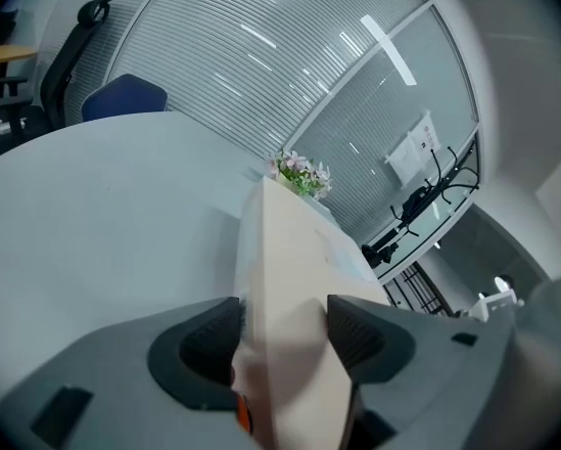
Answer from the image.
camera-to-pixel (149, 186) distance: 20cm
farther from camera (pixel (173, 294) vs pixel (337, 204)): pixel (337, 204)
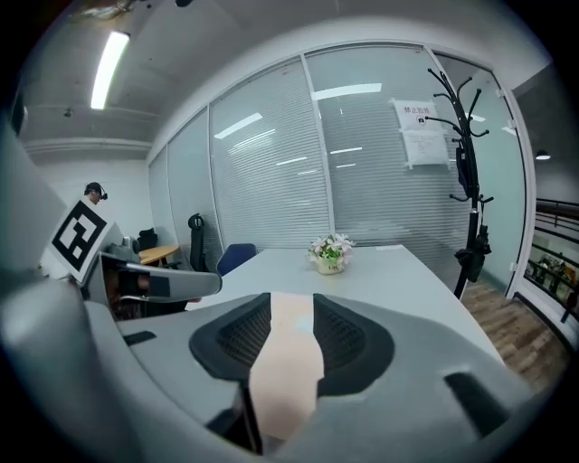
camera-to-pixel (226, 165) distance: 112cm
farther from camera (pixel (262, 221) vs pixel (361, 226)): pixel (262, 221)
